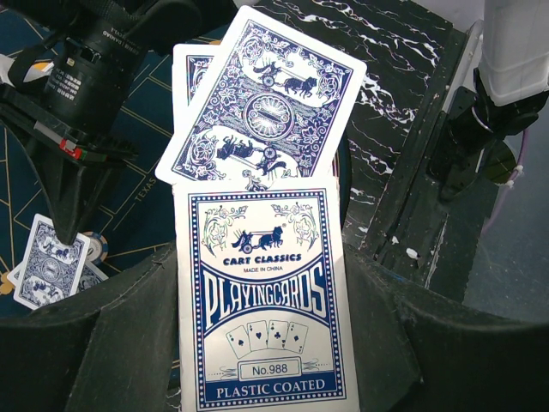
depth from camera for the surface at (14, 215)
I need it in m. 0.374 m
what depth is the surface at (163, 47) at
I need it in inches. 10.0 in
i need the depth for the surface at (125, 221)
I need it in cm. 39.6 cm
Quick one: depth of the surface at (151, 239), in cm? 39.4 cm
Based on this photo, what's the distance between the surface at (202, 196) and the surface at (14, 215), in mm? 358 mm
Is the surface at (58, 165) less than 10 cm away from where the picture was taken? nope
